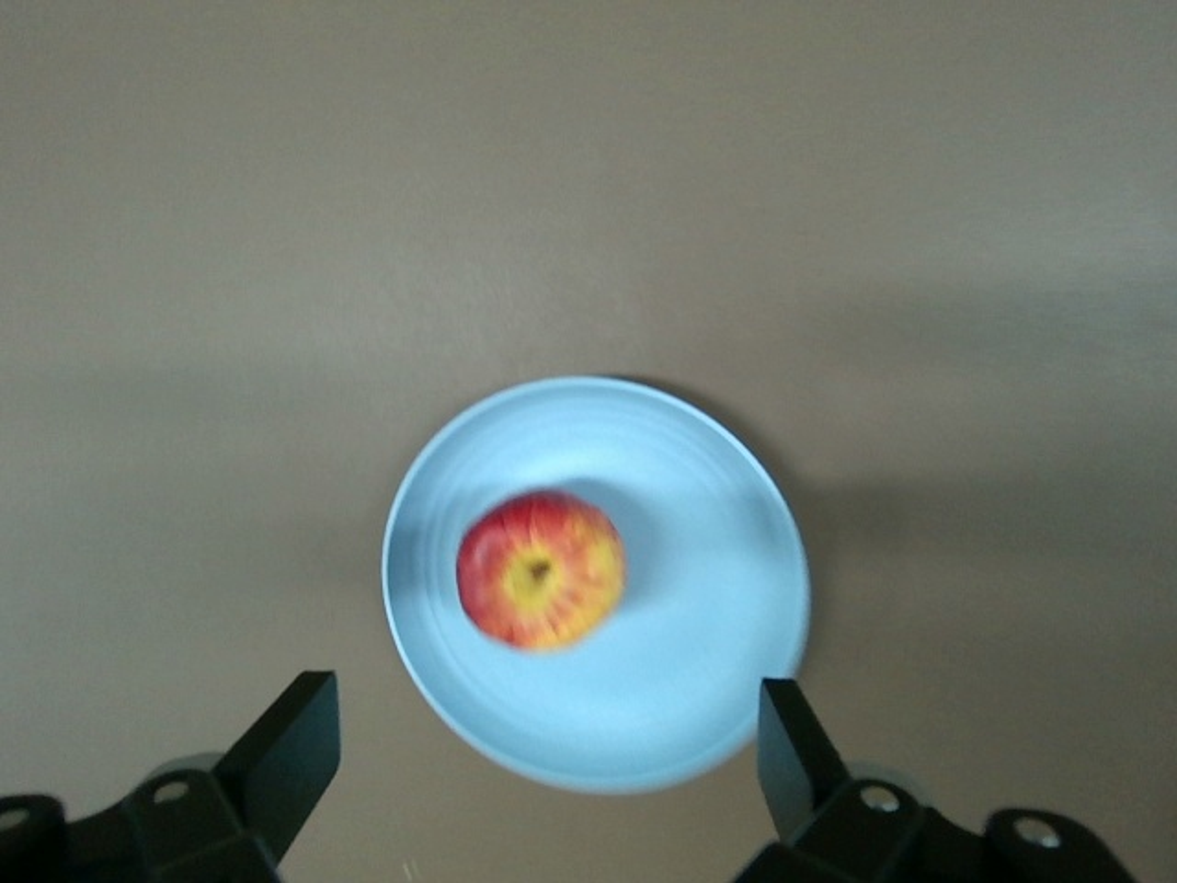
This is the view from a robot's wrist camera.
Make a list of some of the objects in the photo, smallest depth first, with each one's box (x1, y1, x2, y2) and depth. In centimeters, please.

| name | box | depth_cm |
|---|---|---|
| red yellow apple | [456, 491, 625, 649] | 28.9 |
| light blue plate | [383, 377, 809, 793] | 33.8 |

